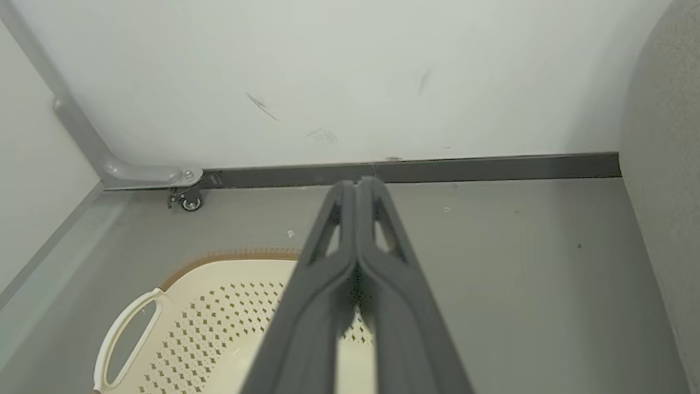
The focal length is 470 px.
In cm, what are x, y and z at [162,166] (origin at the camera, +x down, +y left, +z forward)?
(-5.8, 33.6, 82.3)

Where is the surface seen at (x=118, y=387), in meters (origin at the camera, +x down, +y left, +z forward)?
(0.183, 0.224, 0.432)

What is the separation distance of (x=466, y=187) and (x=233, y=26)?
1.334 feet

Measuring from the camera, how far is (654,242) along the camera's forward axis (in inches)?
16.67

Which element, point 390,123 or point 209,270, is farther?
point 390,123

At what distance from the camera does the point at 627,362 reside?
0.479 m

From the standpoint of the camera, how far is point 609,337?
503 millimetres

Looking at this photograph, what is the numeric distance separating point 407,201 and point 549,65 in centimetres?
27.0

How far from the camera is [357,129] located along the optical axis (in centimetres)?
70.5

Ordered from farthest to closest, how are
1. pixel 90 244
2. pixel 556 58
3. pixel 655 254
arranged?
pixel 90 244, pixel 556 58, pixel 655 254

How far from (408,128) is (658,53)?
316mm

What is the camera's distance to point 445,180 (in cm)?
73.3

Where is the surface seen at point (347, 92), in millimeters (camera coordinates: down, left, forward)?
(-149, 5, 665)

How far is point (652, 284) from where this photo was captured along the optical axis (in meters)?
0.533

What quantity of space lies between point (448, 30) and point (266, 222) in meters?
0.404

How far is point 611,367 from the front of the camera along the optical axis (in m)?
0.479

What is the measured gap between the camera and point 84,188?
0.792 m

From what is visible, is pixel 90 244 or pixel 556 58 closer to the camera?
pixel 556 58

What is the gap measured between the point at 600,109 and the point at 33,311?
867 mm

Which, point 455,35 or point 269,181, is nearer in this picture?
point 455,35

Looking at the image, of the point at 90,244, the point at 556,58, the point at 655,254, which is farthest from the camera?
the point at 90,244

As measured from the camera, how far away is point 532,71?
58.5 cm

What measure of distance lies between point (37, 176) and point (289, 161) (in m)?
0.398
